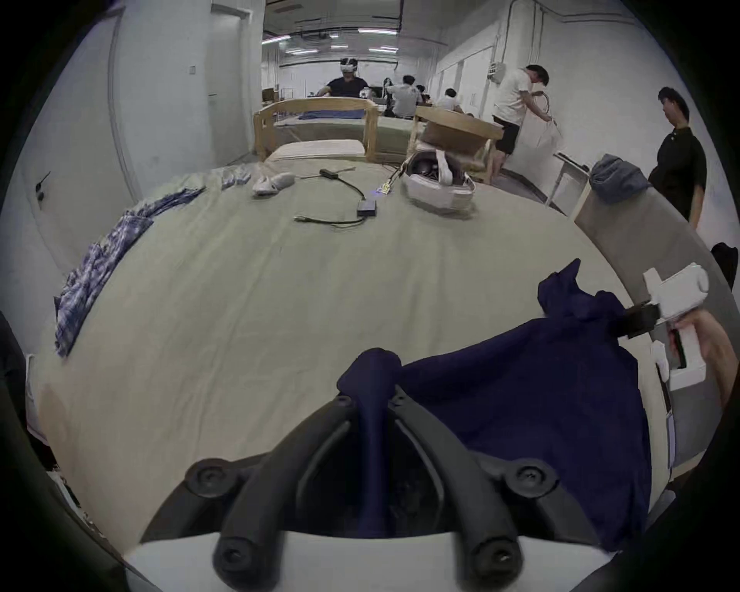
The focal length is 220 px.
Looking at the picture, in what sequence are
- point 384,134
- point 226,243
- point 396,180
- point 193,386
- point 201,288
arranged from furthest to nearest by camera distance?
point 384,134 > point 396,180 > point 226,243 > point 201,288 > point 193,386

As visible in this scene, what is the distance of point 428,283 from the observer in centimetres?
31.3

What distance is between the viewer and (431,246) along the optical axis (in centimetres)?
37.4

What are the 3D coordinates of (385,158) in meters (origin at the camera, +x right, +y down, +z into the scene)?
(0.121, -1.081, 1.496)

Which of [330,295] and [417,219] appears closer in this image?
[330,295]

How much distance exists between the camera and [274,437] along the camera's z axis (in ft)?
0.554

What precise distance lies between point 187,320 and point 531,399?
1.469 ft

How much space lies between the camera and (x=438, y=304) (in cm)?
28.9

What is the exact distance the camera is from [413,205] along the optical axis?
1.563ft

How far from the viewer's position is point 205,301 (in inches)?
10.18

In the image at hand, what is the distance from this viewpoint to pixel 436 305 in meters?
0.288

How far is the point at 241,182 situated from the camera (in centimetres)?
53.9

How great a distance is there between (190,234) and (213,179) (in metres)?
0.413

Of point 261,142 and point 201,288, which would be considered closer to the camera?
point 201,288

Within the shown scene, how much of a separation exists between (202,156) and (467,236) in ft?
8.832

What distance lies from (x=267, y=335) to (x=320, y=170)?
1.892 ft

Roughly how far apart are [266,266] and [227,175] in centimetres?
58.7

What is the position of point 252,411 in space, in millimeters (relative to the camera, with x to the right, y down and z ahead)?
(-119, 115, 182)

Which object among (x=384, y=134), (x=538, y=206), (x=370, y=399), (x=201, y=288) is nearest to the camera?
(x=370, y=399)

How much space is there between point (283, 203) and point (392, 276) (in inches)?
12.55

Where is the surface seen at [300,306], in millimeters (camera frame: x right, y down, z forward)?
(-89, 12, 269)

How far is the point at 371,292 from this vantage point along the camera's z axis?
29.3 cm

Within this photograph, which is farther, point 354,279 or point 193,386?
point 354,279
